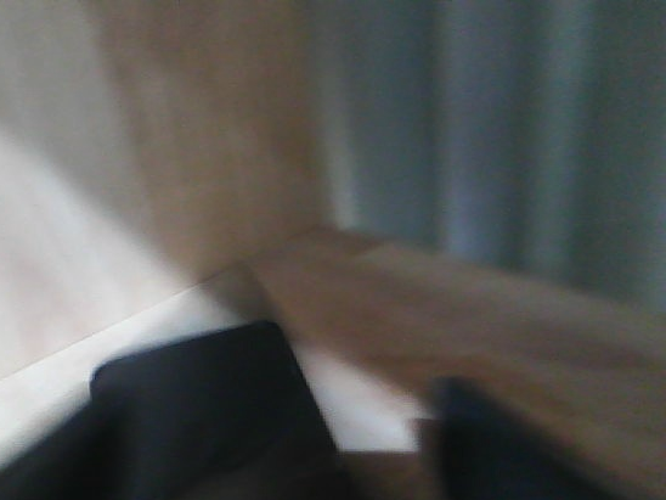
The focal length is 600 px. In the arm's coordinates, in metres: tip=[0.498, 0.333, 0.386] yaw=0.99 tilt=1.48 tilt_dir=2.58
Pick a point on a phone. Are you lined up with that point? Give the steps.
Phone: at (203, 403)
Spot straight below the gripper: below the picture
Error right in the picture ≈ -0.037 m
Error up in the picture ≈ 0.078 m
Picture right, in the arm's axes = (cos(yaw), sin(yaw)) = (cos(0.99), sin(0.99)) = (0.549, 0.836)
Picture up, in the arm's axes = (-sin(yaw), cos(yaw)) = (-0.836, 0.549)
Move = error right × picture right + error up × picture up = -0.037 × (0.549, 0.836) + 0.078 × (-0.836, 0.549) = (-0.086, 0.012) m
Goal = tip + move = (0.498, 0.333) + (-0.086, 0.012) = (0.412, 0.345) m
Length of the move = √((-0.086)² + 0.012²) = 0.087 m
Lined up (within 0.02 m)? 0.087 ≥ 0.02, so no
